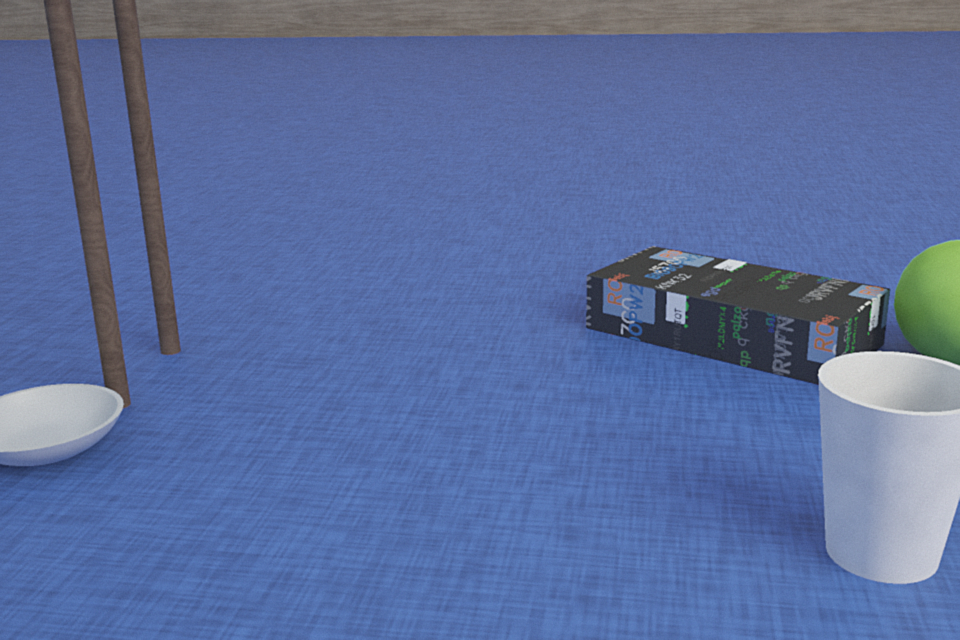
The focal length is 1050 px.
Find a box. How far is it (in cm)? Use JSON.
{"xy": [736, 311], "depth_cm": 66.0}
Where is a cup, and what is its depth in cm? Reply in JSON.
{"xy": [889, 462], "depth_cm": 41.8}
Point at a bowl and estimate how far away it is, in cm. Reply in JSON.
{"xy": [54, 422], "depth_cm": 60.4}
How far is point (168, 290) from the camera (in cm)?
69.9
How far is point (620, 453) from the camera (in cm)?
56.1
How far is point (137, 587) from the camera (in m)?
0.453
